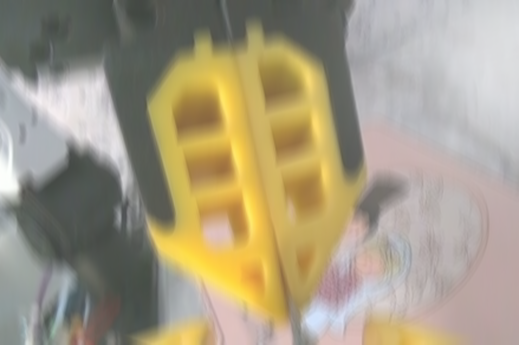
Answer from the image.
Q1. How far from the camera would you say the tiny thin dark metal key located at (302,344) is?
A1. 96 millimeters

